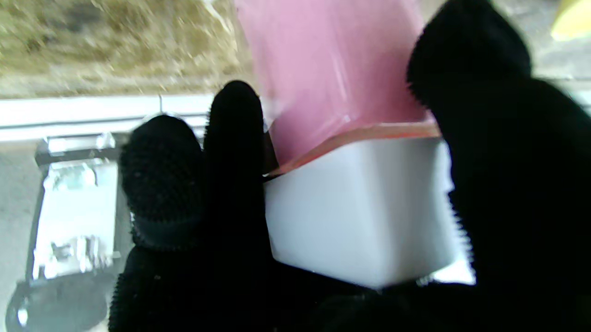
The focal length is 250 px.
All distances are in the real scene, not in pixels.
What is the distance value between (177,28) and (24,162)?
0.840 feet

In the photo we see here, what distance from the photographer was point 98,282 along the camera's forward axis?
0.258 metres

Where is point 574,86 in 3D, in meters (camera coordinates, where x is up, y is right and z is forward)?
(0.172, 0.631, 0.539)

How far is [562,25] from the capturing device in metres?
0.247

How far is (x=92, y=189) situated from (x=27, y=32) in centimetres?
16.8

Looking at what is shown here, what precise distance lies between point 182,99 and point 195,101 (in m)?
0.018

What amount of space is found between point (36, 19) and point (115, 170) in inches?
6.74

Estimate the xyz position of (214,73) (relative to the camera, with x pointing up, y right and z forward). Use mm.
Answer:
(112, -88, 306)

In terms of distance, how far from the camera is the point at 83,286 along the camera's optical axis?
10.00 inches

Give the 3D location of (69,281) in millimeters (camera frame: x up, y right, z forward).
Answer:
(-119, -222, 253)

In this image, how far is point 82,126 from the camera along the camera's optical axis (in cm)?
32.0

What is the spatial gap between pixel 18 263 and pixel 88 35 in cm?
24.2

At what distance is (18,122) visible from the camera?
0.301 meters

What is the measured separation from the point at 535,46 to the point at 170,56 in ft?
1.582

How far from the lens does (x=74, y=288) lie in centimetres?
25.2

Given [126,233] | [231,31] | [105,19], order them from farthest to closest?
1. [126,233]
2. [231,31]
3. [105,19]

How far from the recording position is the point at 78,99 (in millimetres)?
312

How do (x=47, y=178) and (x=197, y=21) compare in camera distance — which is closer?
(x=197, y=21)

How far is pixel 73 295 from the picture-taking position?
249 millimetres

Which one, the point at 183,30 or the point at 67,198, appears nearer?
the point at 183,30

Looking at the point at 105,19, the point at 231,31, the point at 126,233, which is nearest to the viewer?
the point at 105,19

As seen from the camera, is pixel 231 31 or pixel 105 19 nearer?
pixel 105 19

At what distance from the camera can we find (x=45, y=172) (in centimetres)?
29.4
